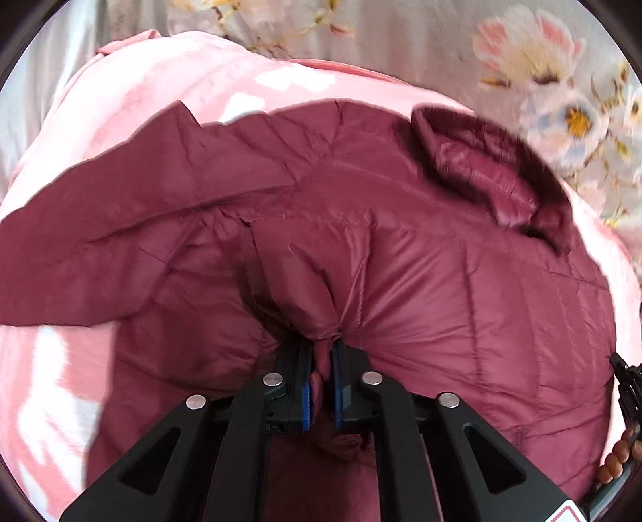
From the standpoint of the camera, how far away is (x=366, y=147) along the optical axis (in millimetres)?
197

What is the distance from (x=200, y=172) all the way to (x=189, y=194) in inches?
0.74

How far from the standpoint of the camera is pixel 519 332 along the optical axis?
131 mm

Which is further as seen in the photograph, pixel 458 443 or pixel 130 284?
pixel 130 284

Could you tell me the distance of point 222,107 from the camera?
22.0 centimetres

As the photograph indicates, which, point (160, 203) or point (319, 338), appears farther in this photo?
point (160, 203)

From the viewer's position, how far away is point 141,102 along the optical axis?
0.181 metres

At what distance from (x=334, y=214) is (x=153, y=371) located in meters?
0.137

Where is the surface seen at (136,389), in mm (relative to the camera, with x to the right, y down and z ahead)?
(-91, 59, 85)

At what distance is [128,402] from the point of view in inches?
3.17

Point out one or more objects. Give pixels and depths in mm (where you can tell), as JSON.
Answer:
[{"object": "grey floral bed sheet", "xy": [542, 60]}, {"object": "maroon quilted jacket", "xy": [401, 261], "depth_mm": 140}, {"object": "pink blanket", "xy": [161, 80]}]

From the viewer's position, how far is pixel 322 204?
0.518 feet

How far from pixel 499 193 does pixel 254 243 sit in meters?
0.262

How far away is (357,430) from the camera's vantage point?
65 millimetres

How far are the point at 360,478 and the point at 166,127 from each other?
0.860ft

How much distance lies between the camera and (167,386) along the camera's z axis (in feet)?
0.298

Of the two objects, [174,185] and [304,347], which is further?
[174,185]

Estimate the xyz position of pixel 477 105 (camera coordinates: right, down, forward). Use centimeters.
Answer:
(27.5, -29.0, 30.2)
